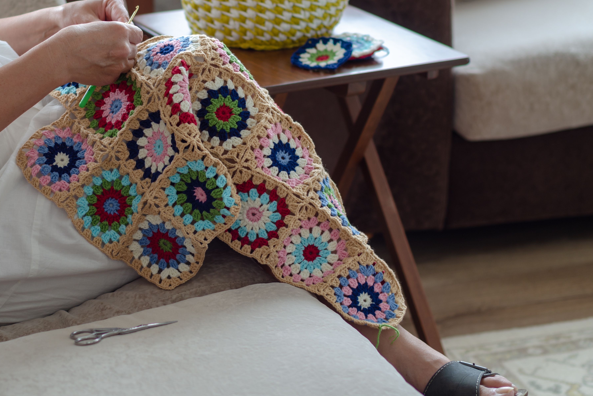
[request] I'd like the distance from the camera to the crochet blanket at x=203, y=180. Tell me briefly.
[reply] About 1.23 metres from the camera.
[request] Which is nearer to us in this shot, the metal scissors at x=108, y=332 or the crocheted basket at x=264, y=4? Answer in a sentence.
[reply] The nearer one is the metal scissors.
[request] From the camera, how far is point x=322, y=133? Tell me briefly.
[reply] Maybe 1.97 metres.
